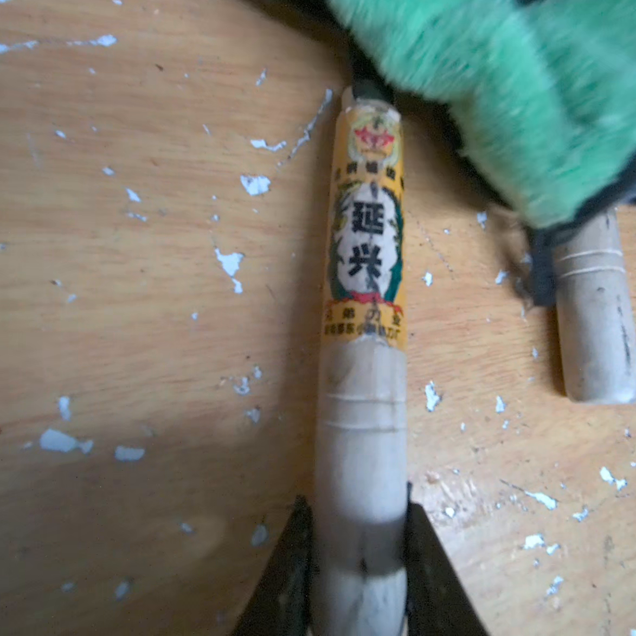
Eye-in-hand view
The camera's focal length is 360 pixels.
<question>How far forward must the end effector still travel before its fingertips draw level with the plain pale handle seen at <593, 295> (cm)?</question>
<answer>5.5</answer>
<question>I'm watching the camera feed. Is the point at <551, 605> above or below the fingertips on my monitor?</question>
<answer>below</answer>
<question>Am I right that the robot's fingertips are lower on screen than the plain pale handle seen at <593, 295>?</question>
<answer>yes</answer>
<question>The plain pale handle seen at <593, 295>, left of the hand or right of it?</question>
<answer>right</answer>
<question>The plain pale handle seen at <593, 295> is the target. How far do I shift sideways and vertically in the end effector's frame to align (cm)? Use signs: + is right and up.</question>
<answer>8.5, 3.6</answer>
